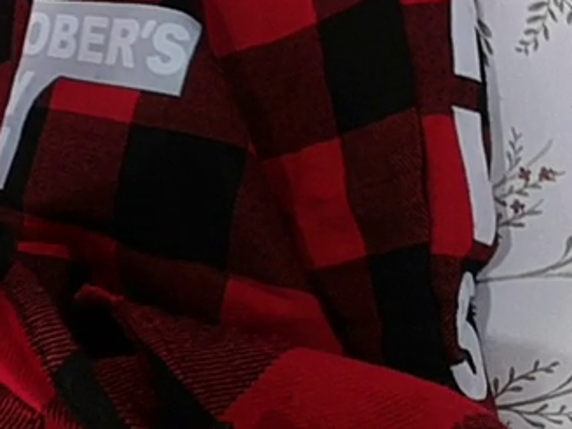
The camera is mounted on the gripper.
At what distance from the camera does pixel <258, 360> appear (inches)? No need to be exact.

5 in

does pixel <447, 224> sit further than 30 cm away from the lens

no

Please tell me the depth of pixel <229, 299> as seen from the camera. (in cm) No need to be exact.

17 cm

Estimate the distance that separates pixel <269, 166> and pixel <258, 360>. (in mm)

75 mm

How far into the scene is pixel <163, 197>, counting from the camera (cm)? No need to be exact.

17 cm

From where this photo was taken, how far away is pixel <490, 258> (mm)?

172 mm

